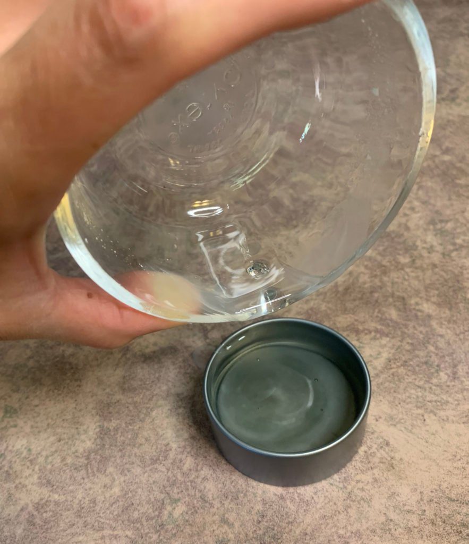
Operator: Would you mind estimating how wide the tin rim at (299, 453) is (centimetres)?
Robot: about 6 centimetres
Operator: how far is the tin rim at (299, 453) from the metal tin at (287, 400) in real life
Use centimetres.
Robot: about 4 centimetres
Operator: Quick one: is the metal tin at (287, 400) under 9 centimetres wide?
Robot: yes
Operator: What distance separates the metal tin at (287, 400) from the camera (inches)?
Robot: about 14 inches
